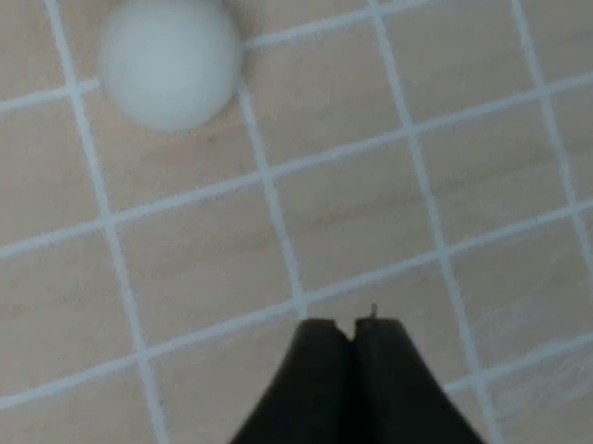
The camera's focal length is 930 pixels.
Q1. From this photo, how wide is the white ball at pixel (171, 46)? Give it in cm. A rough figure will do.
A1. That'd be about 4 cm.

